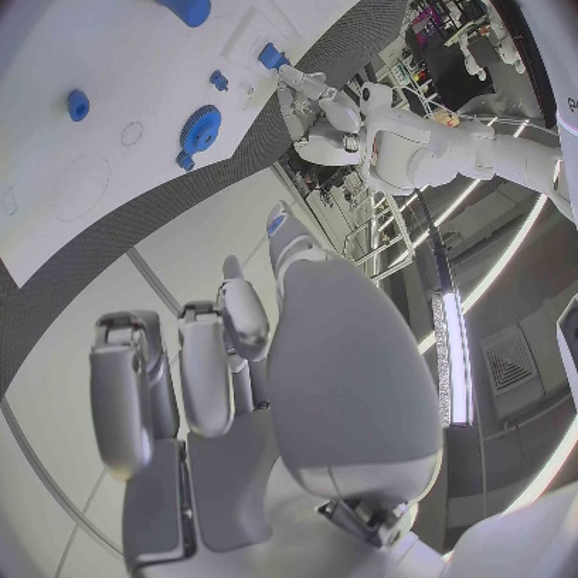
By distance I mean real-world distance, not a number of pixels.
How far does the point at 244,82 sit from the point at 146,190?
0.579ft

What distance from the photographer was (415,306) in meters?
2.103

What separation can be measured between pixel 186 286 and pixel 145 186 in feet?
3.061

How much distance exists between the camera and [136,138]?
0.133 meters

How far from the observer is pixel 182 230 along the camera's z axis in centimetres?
103.6

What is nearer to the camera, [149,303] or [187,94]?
[187,94]

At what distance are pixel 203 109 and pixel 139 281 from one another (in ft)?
3.257

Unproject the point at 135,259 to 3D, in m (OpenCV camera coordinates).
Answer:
(-0.845, -0.133, 0.844)

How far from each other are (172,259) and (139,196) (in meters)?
0.913

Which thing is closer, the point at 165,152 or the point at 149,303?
the point at 165,152

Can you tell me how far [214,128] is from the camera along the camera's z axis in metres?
0.206

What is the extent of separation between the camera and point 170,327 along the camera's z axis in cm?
93.8

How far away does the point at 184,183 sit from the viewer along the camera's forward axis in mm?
297

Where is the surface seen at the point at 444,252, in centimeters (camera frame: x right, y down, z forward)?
(58.4, -11.2, 57.6)

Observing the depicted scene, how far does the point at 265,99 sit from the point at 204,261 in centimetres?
97.1

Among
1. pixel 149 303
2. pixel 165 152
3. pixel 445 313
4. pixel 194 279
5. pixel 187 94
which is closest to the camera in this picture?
pixel 187 94

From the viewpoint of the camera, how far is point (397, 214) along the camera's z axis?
1086mm

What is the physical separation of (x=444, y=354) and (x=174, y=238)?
1.353 meters

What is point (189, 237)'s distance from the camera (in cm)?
106.1

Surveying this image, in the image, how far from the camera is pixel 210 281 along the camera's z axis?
112.5 centimetres

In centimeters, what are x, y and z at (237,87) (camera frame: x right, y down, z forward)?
(-6.7, -21.5, 19.4)

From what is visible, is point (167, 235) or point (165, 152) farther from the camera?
point (167, 235)

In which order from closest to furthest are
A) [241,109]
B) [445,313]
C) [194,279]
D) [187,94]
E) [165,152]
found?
[187,94] < [165,152] < [241,109] < [445,313] < [194,279]
